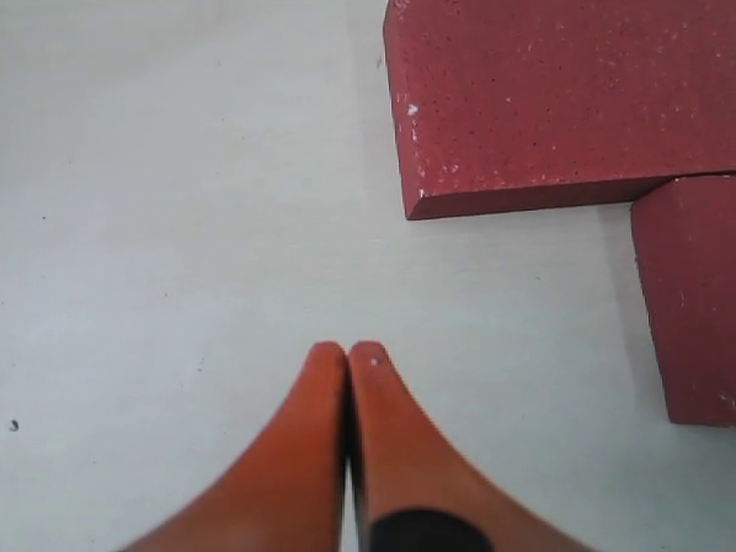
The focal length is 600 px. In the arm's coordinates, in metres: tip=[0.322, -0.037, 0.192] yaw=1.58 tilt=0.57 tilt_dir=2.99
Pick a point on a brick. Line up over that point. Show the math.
Brick: at (682, 224)
Spot straight below the gripper: (304, 365)
Gap right in the image ≈ 0.182 m
Gap up in the image ≈ 0.068 m
Image right, in the arm's axes = (cos(yaw), sin(yaw)) = (cos(1.58), sin(1.58)) = (-0.009, 1.000)
Image up, in the arm's axes = (-sin(yaw), cos(yaw)) = (-1.000, -0.009)
Move = gap right · image right + gap up · image up = 0.182 · (-0.009, 1.000) + 0.068 · (-1.000, -0.009) = (-0.070, 0.181) m
Goal = tip + move = (0.322, -0.037) + (-0.070, 0.181) = (0.252, 0.144) m
Distance to move = √((-0.070)² + 0.181²) = 0.194 m
Lined up before moving (within 0.02 m)? 0.194 ≥ 0.02, so no
